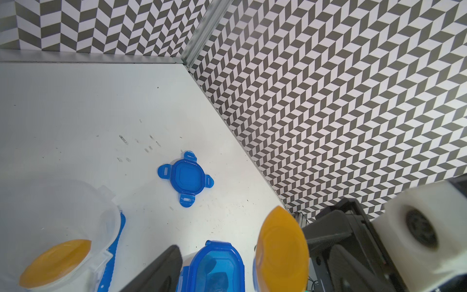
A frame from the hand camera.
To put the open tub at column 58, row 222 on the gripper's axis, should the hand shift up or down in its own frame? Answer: Down.
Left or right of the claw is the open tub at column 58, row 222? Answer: Left.
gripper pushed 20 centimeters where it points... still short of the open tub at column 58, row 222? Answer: No.
